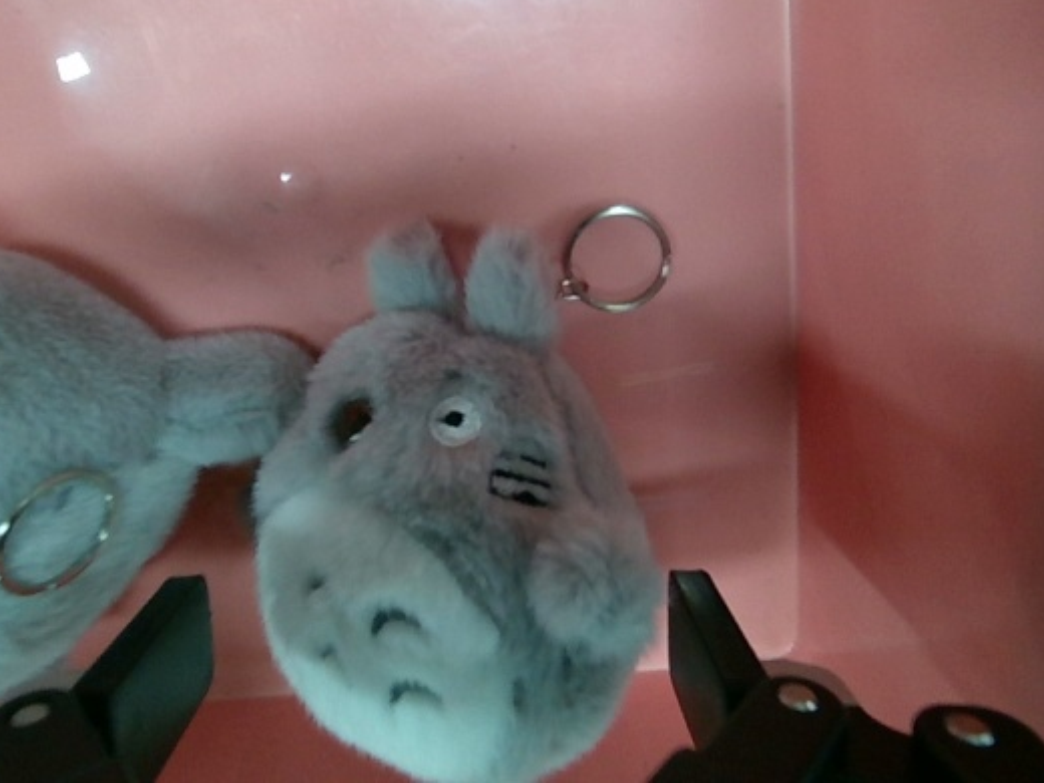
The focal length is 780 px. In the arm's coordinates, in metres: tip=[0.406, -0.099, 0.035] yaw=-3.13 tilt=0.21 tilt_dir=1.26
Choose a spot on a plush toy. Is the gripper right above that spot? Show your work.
Plush toy: at (460, 581)
Where the gripper would land: (439, 587)
Gap right in the picture ≈ 0.007 m
Gap up in the picture ≈ 0.022 m
Picture right, in the arm's axes = (cos(yaw), sin(yaw)) = (cos(-3.13), sin(-3.13)) = (-1.000, -0.012)
Picture up, in the arm's axes = (-sin(yaw), cos(yaw)) = (0.012, -1.000)
Move = gap right · picture right + gap up · picture up = 0.007 · (-1.000, -0.012) + 0.022 · (0.012, -1.000) = (-0.007, -0.022) m
Target = tip + move = (0.406, -0.099) + (-0.007, -0.022) = (0.399, -0.121) m
Length of the move = √((-0.007)² + (-0.022)²) = 0.023 m
Lined up (within 0.02 m)? 0.023 ≥ 0.02, so no
